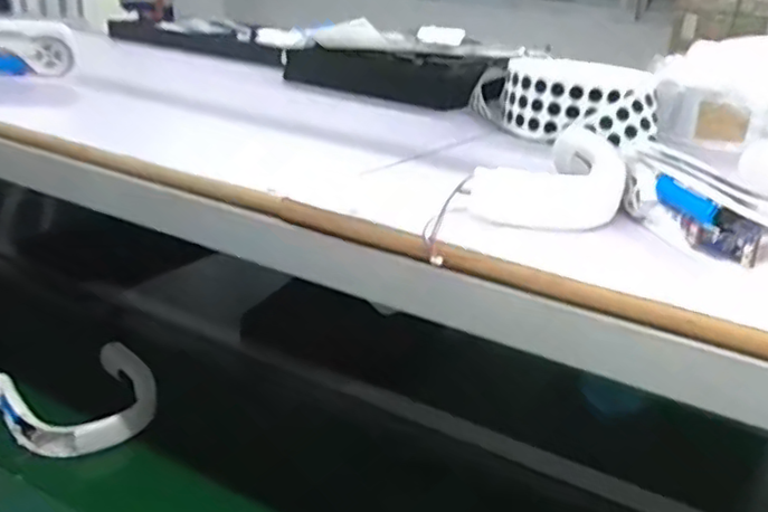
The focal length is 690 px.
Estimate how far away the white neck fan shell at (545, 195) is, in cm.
57.2
